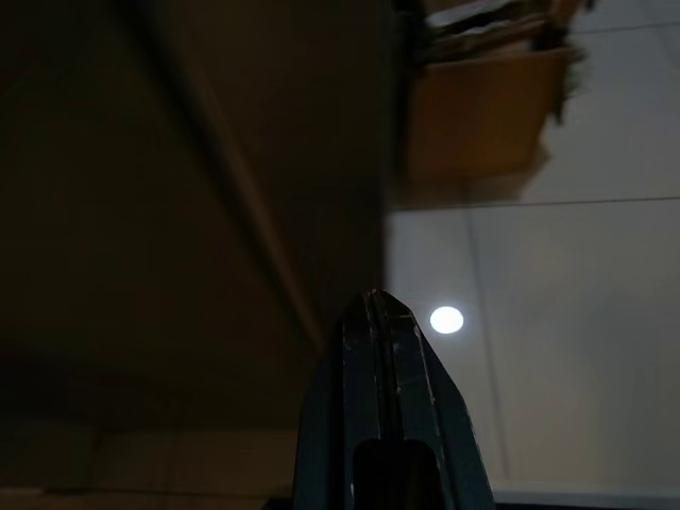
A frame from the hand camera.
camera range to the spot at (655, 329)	78.6 centimeters.
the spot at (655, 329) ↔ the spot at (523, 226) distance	30.6 centimeters.
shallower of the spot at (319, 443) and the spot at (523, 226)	The spot at (319, 443).
